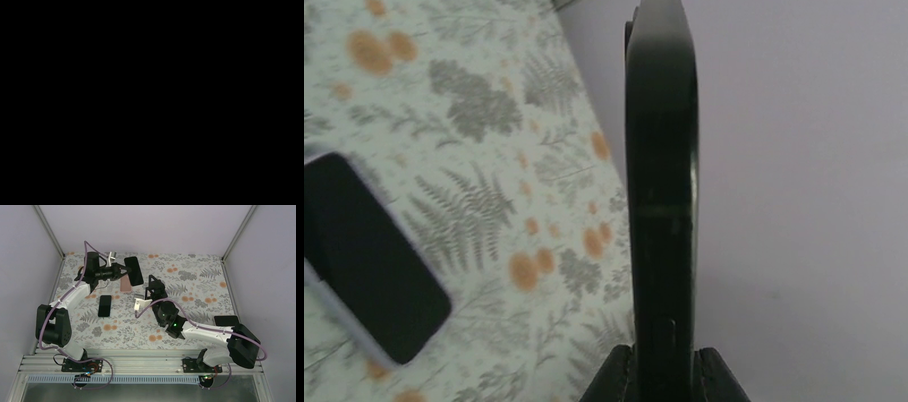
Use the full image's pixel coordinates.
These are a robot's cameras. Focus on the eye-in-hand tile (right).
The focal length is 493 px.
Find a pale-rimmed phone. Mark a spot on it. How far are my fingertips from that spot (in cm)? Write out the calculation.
Where the fingertips would meet: pixel (667, 372), depth ~ 9.5 cm
Pale-rimmed phone: pixel (350, 253), depth ~ 32.6 cm
Forward = object depth - fingertip depth = 32.6 - 9.5 = 23.1 cm
Right of the fingertips ~ -20.7 cm
Down from the fingertips ~ 0.5 cm
Straight-line distance = sqrt(forward**2 + right**2 + down**2) = sqrt(23.1**2 + (-20.7)**2 + 0.5**2) = 31.0 cm
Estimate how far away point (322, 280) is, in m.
0.304
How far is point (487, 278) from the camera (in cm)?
44.5
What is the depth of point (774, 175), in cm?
74.4
